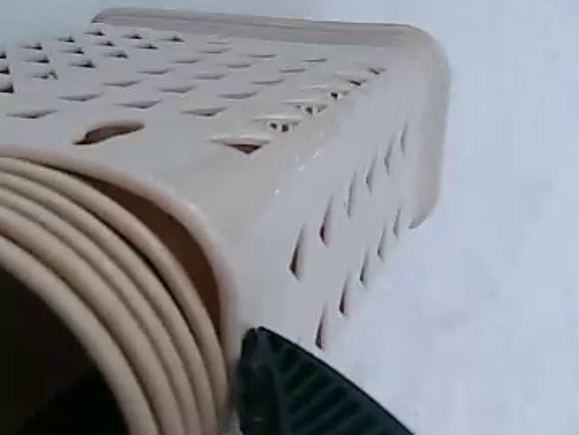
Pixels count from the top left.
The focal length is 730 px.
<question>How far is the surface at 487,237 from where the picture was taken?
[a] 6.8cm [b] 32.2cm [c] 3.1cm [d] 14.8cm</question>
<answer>b</answer>
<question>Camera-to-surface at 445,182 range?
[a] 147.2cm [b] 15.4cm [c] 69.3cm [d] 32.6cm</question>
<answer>d</answer>
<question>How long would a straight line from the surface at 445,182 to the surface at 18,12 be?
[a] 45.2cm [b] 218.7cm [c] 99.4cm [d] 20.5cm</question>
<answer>d</answer>
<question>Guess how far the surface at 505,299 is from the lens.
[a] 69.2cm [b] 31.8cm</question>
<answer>b</answer>
